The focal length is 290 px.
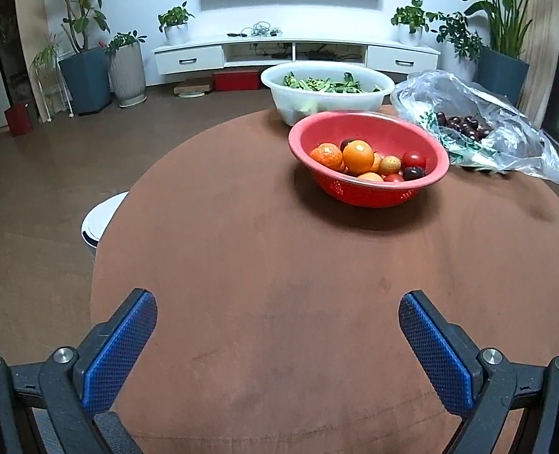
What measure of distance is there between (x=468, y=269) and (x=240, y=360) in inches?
9.27

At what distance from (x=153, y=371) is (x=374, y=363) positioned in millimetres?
169

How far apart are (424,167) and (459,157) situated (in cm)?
9.0

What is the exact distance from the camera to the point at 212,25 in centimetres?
184.0

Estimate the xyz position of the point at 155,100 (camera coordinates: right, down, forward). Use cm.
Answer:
(-99.6, -99.7, 204.8)

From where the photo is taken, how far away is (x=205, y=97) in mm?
1981

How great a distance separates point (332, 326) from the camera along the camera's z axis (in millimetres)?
226

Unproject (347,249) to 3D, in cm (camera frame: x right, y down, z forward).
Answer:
(6.7, 2.3, 28.6)

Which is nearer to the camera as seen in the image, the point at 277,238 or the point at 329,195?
the point at 277,238

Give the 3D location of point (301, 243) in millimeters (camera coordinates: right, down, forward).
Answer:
(22, 17, 294)

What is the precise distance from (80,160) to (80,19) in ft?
4.11

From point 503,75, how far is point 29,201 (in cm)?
313.2

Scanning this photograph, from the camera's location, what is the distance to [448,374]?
6.9 centimetres

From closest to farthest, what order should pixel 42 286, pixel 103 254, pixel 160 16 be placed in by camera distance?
pixel 103 254, pixel 42 286, pixel 160 16

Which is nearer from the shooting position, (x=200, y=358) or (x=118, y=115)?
(x=200, y=358)

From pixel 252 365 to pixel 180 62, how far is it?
7.016ft

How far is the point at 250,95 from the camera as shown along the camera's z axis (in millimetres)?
1958

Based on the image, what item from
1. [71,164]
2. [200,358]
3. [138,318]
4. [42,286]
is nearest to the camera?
[138,318]

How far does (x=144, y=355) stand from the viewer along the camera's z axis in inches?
8.03

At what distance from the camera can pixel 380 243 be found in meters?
0.29

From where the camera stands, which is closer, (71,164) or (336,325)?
(336,325)

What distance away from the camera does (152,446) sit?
150mm

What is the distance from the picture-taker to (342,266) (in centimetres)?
27.2
